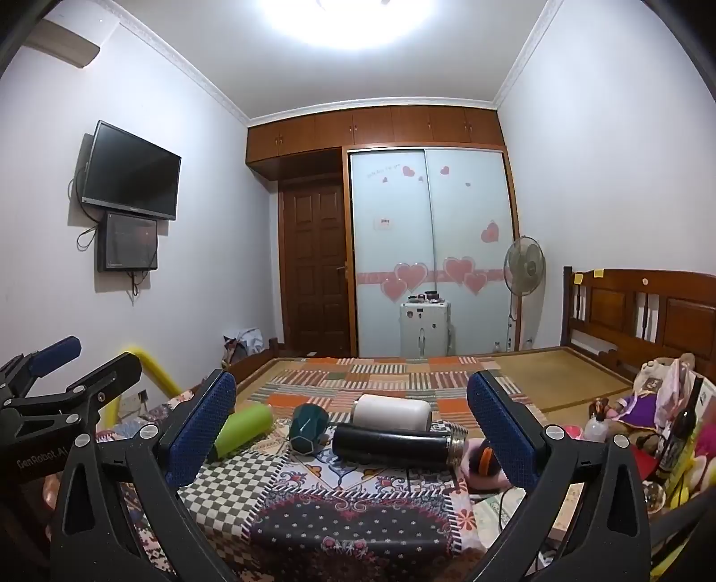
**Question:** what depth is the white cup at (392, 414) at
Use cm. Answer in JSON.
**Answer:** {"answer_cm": 43.6}

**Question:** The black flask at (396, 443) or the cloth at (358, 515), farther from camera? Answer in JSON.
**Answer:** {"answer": "black flask"}

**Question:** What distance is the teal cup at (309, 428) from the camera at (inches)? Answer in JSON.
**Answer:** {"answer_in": 17.1}

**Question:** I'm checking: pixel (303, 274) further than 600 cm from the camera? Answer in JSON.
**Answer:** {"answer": false}

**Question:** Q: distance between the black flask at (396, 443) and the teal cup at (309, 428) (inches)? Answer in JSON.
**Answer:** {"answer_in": 6.1}

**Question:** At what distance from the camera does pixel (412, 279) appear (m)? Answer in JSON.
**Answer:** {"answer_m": 2.299}

